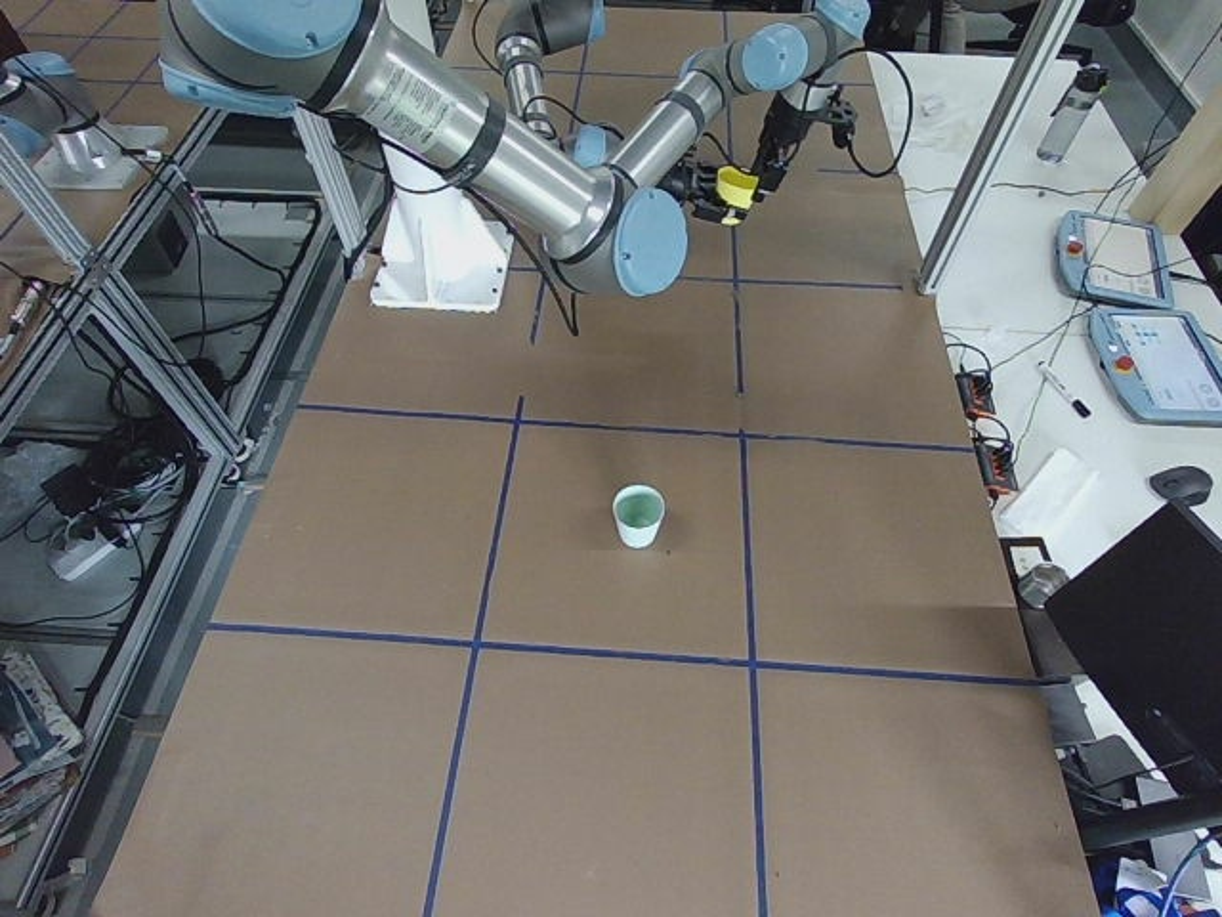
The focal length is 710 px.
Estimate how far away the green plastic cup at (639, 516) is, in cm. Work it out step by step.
Opposite edges: (639, 484), (639, 549)
Physical size ≈ 10.2 cm
Size in pixels = 549 - 484 = 65 px
Depth = focal length × physical size / size in pixels = 710 × 10.2 / 65 = 111.4 cm
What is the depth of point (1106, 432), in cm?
136.3
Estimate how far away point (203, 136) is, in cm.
185.8
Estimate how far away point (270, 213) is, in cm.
276.1
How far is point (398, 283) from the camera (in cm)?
143.5
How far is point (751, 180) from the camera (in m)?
1.210
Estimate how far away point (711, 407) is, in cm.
127.0
